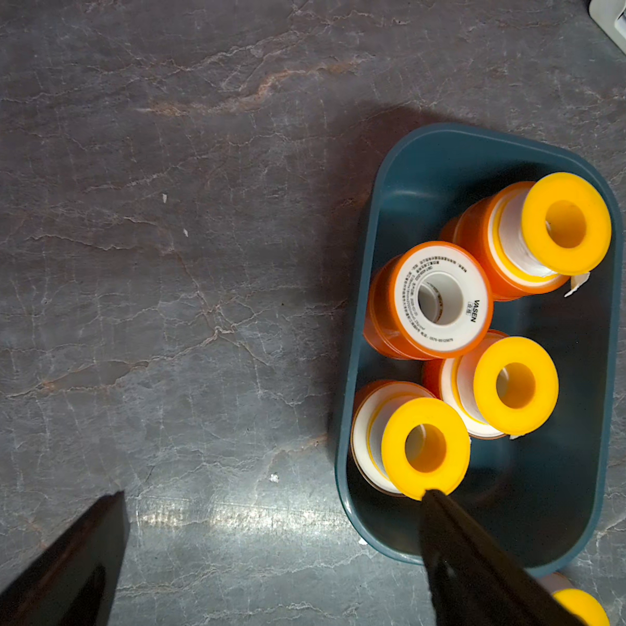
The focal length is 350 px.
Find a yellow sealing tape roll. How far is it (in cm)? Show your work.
Location: (516, 381)
Opposite edges: (490, 423), (541, 346)
Apparent size = √((541 − 490)² + (423 − 346)²) = 92 px
True size ≈ 5.8 cm
Distance = focal length × true size / apparent size = 350 × 5.8 / 92 = 22.1 cm
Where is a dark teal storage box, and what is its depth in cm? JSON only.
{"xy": [530, 490], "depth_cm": 24.6}
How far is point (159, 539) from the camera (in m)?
0.25
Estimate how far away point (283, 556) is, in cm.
25.5
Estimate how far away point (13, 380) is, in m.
0.25
